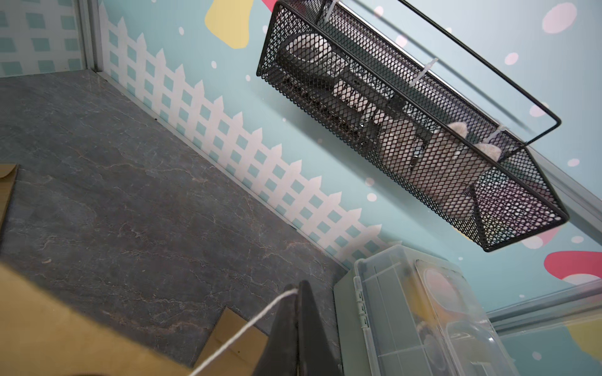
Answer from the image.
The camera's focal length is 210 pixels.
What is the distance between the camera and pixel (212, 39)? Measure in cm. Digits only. 45.6
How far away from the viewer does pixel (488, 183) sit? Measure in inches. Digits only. 9.1
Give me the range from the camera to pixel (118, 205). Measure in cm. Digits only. 39.7
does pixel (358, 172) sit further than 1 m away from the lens no
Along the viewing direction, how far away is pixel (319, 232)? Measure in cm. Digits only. 59.2
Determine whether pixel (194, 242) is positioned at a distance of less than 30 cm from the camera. no
